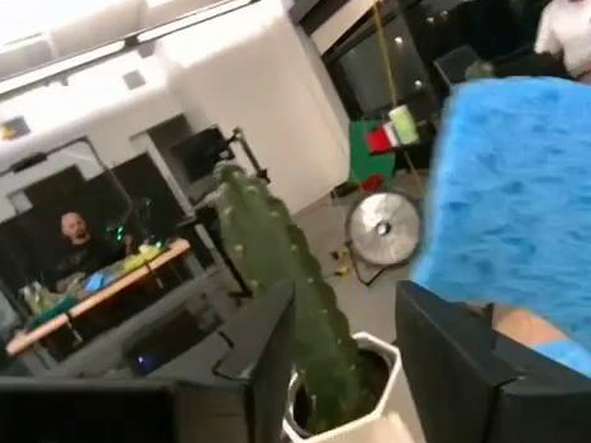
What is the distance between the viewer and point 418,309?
0.088 meters

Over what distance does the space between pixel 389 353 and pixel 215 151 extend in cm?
342.0

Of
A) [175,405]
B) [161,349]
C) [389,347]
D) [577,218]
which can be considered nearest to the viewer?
[175,405]

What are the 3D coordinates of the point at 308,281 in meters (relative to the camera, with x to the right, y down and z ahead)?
(0.011, 0.054, 0.365)

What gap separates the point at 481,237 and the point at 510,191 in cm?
1.6

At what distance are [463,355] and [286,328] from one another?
0.032 metres

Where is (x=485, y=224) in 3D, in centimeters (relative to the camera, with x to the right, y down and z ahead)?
(5.9, 0.1, 12.5)

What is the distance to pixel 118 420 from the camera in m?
0.036

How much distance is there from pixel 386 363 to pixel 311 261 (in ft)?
0.445

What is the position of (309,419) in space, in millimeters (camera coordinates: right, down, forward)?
(13, 192, 392)

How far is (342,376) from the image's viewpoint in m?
0.374

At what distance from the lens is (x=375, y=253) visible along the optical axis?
325.9 centimetres

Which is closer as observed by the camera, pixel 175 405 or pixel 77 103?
pixel 175 405

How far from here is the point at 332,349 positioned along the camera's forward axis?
36.9 centimetres

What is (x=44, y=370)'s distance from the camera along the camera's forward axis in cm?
272.6

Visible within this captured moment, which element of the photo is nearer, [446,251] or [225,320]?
[446,251]

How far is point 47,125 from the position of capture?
3624mm

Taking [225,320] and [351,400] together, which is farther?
[225,320]

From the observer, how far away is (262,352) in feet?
0.214

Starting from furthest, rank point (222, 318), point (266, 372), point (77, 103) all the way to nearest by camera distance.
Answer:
point (77, 103) → point (222, 318) → point (266, 372)

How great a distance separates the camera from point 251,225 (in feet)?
1.171

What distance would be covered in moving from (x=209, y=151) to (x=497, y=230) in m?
3.654

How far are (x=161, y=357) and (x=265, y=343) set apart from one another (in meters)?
2.804
